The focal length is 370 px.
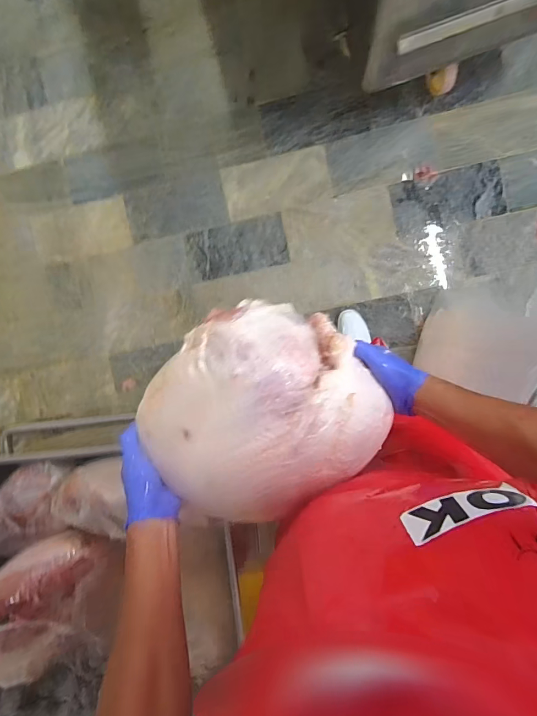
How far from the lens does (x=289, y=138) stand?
54.77 inches

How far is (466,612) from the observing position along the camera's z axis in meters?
0.180

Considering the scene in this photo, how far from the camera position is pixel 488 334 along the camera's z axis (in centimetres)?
105.6

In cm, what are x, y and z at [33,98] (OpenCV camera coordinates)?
(-89.8, -99.5, 142.8)

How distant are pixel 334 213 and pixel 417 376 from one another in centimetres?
104.8

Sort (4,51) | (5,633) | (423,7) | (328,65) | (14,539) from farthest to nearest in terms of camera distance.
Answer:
(4,51), (328,65), (423,7), (14,539), (5,633)

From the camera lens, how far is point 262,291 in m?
1.431

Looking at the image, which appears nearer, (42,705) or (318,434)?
(318,434)

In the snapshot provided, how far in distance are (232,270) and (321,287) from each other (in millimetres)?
348

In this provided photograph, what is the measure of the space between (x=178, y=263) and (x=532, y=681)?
4.795ft

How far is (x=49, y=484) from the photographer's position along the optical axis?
0.865 metres

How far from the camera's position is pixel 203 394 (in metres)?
0.437

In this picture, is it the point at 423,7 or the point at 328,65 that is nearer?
the point at 423,7

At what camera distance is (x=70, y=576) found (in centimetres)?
83.8

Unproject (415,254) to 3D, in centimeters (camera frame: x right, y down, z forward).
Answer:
(53.3, -37.4, 135.2)

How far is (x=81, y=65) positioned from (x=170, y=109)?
38.1 centimetres

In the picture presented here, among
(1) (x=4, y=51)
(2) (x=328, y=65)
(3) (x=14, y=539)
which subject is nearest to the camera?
(3) (x=14, y=539)

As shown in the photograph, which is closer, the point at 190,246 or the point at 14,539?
the point at 14,539

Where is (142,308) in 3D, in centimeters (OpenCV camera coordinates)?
(-49.6, -19.6, 147.2)

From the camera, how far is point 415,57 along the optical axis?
3.887 ft

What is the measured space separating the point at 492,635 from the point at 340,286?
1319mm

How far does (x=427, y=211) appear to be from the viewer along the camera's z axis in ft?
4.431

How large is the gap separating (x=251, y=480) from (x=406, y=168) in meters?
1.331
